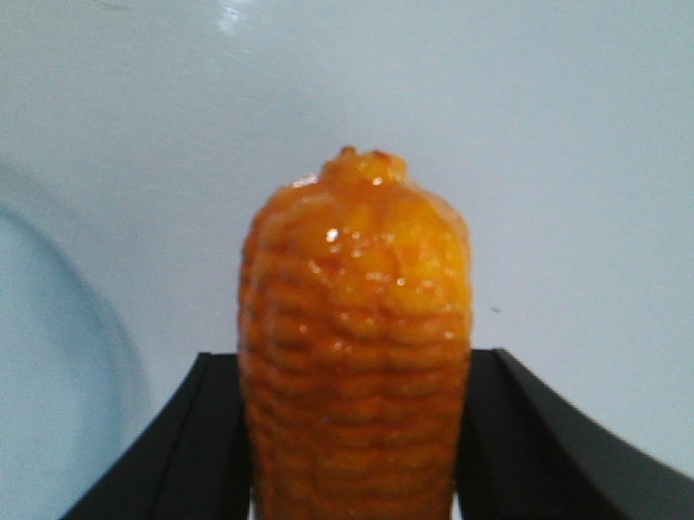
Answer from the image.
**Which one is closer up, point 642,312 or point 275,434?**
point 275,434

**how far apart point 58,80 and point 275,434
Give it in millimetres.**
188

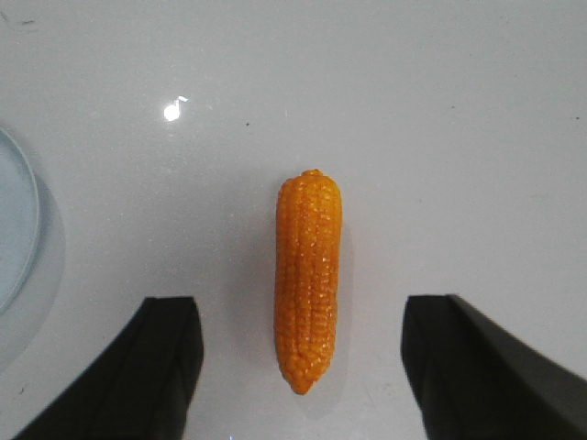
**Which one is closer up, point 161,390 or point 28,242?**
point 161,390

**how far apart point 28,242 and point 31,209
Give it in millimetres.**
24

